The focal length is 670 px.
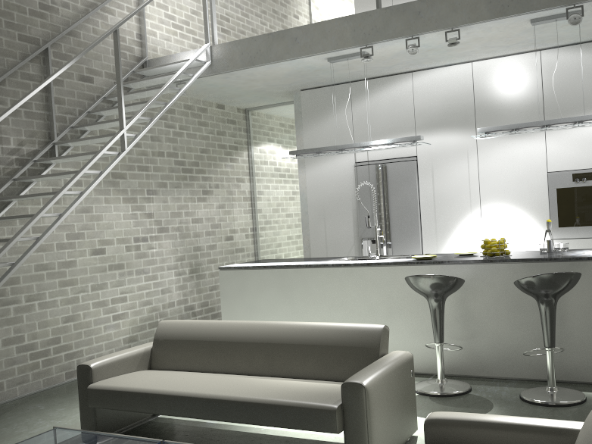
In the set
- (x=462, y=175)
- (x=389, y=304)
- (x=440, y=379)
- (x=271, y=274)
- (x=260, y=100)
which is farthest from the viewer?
(x=260, y=100)

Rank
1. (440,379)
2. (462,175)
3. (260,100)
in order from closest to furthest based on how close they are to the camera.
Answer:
(440,379)
(462,175)
(260,100)

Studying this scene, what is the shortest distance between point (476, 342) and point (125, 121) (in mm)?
3545

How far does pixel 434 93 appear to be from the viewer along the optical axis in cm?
758

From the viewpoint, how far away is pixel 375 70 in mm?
7520

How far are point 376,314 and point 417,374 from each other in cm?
62

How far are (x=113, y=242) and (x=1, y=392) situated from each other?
1.90m

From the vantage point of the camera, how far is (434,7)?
19.8 feet

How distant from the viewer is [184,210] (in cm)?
808

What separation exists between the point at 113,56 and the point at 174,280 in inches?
102

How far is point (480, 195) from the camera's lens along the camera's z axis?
7.38 metres

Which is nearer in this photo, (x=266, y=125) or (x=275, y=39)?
(x=275, y=39)

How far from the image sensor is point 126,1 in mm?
7371

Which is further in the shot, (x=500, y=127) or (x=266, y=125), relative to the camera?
(x=266, y=125)

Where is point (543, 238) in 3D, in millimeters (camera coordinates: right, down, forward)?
(2586, 172, 7101)

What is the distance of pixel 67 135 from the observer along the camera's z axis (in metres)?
6.49

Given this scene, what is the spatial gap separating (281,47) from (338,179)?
6.48 ft

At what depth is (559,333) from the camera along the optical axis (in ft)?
17.3

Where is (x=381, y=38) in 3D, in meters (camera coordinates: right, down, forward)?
(0.79, -1.70, 6.27)

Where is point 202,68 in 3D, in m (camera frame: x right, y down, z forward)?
(-0.98, -1.60, 7.00)

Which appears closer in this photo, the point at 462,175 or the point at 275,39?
the point at 275,39

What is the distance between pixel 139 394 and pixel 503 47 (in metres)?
4.98

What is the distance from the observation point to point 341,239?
816 centimetres
